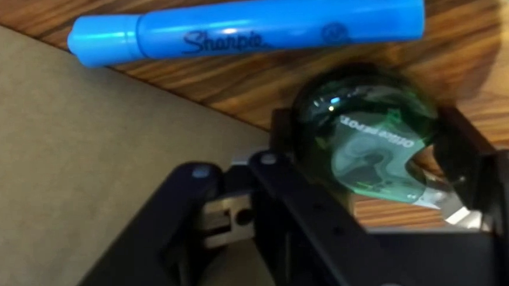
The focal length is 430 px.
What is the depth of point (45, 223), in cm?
11.5
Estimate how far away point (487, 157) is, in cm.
12.9
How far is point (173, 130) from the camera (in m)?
0.159
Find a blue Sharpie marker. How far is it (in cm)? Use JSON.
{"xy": [272, 19], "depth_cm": 13.5}
